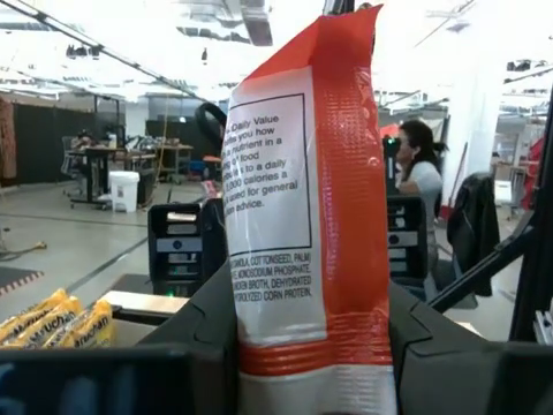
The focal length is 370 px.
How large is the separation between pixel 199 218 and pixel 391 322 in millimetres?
207

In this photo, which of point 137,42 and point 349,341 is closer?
point 349,341

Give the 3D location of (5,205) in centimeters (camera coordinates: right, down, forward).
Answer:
(-377.8, -2.3, 499.6)

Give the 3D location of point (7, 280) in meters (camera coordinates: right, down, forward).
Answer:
(-2.209, 0.602, 2.941)

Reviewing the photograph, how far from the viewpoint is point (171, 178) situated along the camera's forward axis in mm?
5906

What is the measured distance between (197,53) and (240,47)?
2.167 ft

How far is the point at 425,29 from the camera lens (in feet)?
16.651

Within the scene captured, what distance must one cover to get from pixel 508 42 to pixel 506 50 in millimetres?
99

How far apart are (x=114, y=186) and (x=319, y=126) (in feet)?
19.422

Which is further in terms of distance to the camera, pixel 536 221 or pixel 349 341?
pixel 536 221

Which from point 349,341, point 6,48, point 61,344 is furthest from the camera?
point 6,48

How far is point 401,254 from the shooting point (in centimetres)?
25.4

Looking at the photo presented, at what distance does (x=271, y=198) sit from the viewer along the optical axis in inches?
2.77

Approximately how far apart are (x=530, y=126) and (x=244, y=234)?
6.350 m

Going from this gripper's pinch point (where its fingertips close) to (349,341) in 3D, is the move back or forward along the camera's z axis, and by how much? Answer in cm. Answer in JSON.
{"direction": "back", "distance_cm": 4.3}

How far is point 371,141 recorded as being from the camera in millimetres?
72

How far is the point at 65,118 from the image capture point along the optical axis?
5601 millimetres

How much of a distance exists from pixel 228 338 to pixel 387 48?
5.950 meters

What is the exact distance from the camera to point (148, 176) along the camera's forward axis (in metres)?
5.772

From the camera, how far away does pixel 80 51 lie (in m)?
5.401

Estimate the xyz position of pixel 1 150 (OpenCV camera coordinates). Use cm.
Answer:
(-379.9, -78.8, 496.3)

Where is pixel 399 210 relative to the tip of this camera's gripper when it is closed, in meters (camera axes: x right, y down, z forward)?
(0.077, -0.018, 0.144)

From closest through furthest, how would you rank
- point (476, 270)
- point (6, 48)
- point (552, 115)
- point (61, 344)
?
point (61, 344) < point (552, 115) < point (476, 270) < point (6, 48)

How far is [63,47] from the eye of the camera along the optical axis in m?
5.404

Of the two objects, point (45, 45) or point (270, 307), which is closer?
point (270, 307)

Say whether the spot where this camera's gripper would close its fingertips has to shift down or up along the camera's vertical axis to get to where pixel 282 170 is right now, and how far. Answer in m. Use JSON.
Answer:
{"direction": "up", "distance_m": 0.027}

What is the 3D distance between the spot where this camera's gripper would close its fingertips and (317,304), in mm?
43
